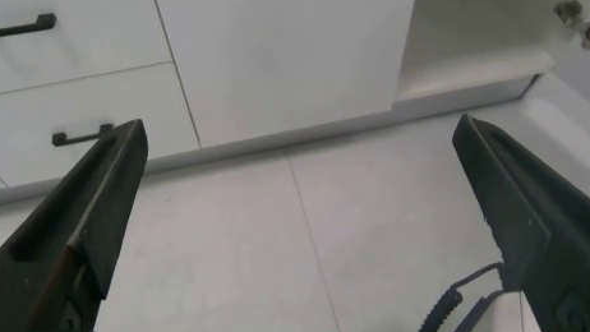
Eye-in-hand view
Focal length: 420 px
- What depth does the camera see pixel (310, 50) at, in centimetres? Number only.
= 67.9
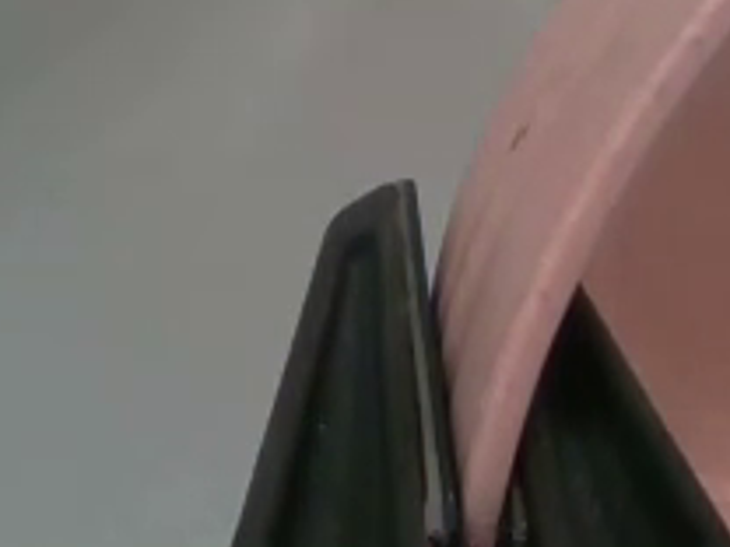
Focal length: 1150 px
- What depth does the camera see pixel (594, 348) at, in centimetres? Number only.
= 9.1
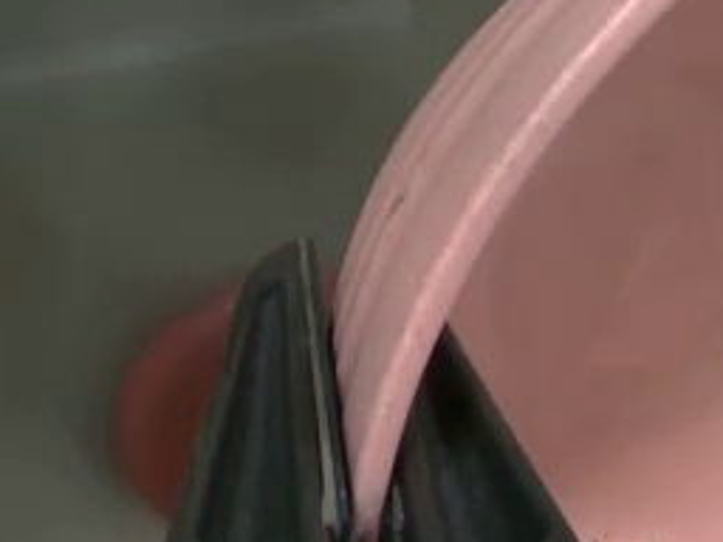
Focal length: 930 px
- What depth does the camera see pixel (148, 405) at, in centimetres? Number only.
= 38.0
